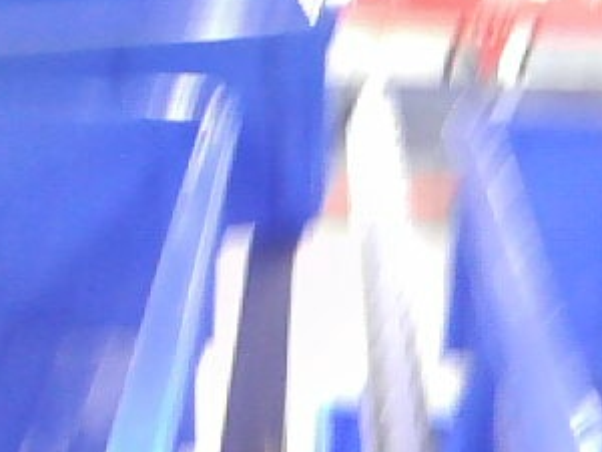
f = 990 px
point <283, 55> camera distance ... 68cm
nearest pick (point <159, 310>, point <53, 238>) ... point <159, 310>
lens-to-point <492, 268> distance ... 43cm
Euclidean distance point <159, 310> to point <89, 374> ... 25cm
